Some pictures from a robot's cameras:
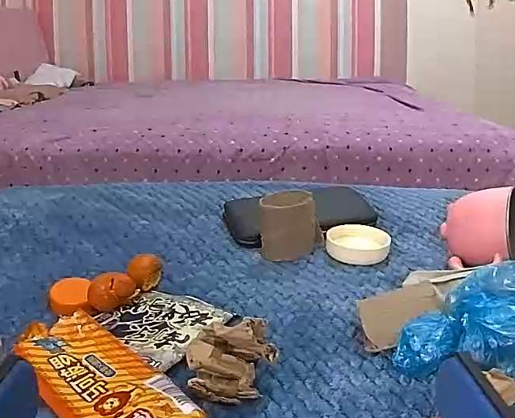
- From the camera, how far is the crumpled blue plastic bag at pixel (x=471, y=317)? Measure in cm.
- Seen from the camera, the crumpled blue plastic bag at pixel (x=471, y=317) lies at a depth of 26.4cm.
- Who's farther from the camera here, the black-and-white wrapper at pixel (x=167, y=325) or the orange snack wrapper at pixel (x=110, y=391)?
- Comparing the black-and-white wrapper at pixel (x=167, y=325) with the orange snack wrapper at pixel (x=110, y=391), the object at greater depth is the black-and-white wrapper.
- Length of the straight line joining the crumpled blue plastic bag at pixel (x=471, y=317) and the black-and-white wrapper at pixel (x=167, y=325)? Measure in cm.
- Measured point to point, the crumpled blue plastic bag at pixel (x=471, y=317) and the black-and-white wrapper at pixel (x=167, y=325) are 20.0cm apart.
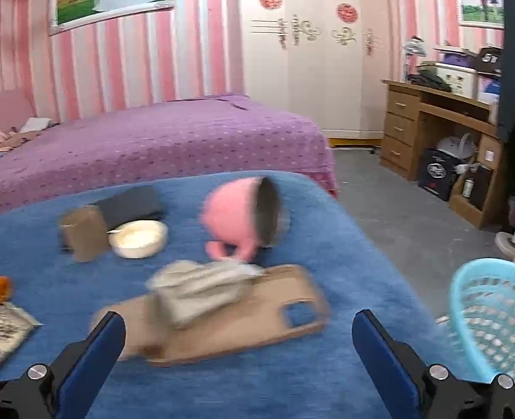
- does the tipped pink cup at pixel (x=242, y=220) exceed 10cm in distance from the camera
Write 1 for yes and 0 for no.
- 1
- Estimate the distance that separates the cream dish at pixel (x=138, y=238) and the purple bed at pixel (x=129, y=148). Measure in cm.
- The Euclidean distance from the cream dish at pixel (x=138, y=238) to the purple bed at pixel (x=129, y=148) measures 72.9cm.
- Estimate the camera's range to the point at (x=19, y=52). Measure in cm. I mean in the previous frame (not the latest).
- The distance between the lens and the point at (x=19, y=52) is 255.5cm.
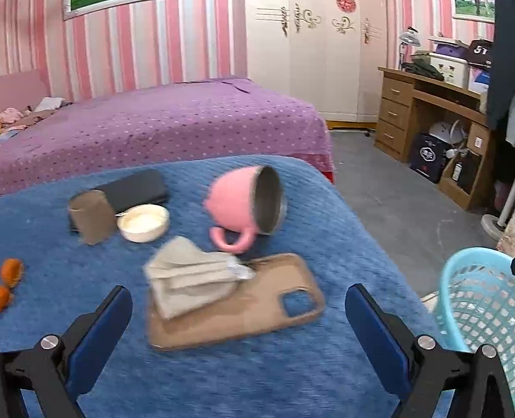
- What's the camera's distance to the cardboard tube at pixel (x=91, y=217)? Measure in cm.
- The cardboard tube at pixel (x=91, y=217) sits 26.2cm from the camera.
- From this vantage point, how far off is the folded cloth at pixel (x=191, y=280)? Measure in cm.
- The distance between the lens and the folded cloth at pixel (x=191, y=280) is 20.9cm.
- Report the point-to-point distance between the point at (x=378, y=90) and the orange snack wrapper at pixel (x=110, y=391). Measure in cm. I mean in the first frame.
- Taking depth into account, the point at (x=378, y=90) and the orange snack wrapper at pixel (x=110, y=391) are 204.2cm apart.
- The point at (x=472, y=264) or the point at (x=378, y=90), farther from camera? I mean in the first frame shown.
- Comparing how far the point at (x=472, y=264) and the point at (x=378, y=90) are from the camera, the farther is the point at (x=378, y=90).
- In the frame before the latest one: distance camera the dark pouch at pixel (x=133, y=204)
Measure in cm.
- The range from the camera to the dark pouch at pixel (x=133, y=204) is 36.1cm.
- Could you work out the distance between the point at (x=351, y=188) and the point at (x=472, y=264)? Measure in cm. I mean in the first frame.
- A straight line from the point at (x=351, y=188) to the point at (x=472, y=264) would be 18.1cm long.
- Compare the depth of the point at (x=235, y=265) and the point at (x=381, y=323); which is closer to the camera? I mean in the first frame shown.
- Between the point at (x=235, y=265) and the point at (x=381, y=323), the one that comes first in depth is the point at (x=381, y=323).
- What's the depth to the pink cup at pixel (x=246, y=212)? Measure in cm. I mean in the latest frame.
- The range from the camera to the pink cup at pixel (x=246, y=212) is 26.2cm.
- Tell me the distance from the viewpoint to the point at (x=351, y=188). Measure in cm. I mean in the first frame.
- The distance from the camera to the point at (x=351, y=188) comes out to 55.4cm.
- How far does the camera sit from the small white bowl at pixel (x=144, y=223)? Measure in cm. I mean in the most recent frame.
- The small white bowl at pixel (x=144, y=223) has a depth from the camera of 29.5cm.
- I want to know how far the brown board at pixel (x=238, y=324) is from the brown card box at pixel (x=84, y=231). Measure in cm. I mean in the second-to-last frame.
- The distance of the brown board at pixel (x=238, y=324) from the brown card box at pixel (x=84, y=231) is about 20.0cm.
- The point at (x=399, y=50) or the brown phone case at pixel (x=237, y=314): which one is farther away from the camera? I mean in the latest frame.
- Of the point at (x=399, y=50) and the brown phone case at pixel (x=237, y=314), the more remote from the camera is the point at (x=399, y=50).
